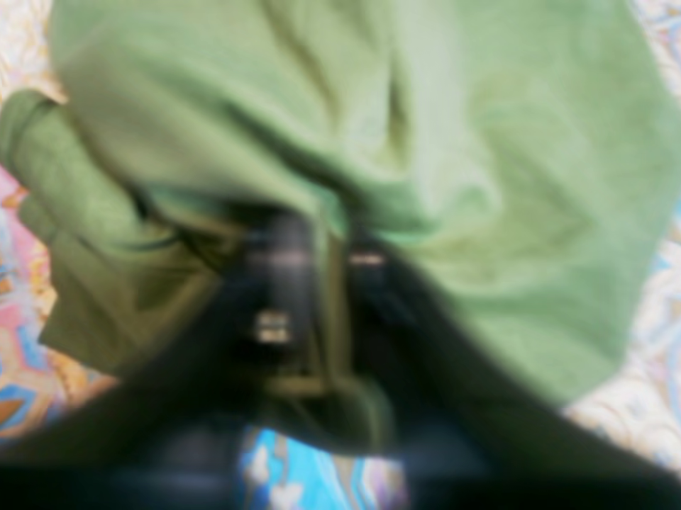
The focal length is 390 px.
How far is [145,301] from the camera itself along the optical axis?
128 millimetres

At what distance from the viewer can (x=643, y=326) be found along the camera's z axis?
23.4 centimetres

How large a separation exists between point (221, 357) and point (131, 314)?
0.268 feet

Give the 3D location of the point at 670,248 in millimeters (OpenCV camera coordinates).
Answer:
(209, -4, 257)

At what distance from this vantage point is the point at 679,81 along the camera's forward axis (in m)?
0.305

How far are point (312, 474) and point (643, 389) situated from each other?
0.187 metres

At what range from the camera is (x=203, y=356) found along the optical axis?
0.064 metres

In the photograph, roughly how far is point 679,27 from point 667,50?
32 millimetres

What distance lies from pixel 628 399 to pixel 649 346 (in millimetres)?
36

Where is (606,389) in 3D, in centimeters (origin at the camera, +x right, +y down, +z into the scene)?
(14.3, 7.3, 21.6)

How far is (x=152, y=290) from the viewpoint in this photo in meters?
0.128

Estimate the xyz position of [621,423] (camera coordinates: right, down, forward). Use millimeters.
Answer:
(148, 90, 213)

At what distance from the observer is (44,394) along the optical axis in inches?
5.95

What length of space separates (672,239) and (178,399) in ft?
1.029

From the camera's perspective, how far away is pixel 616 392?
217 millimetres

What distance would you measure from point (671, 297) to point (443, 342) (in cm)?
25.4

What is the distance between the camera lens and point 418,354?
0.218ft

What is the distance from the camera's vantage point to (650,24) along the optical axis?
1.039 ft
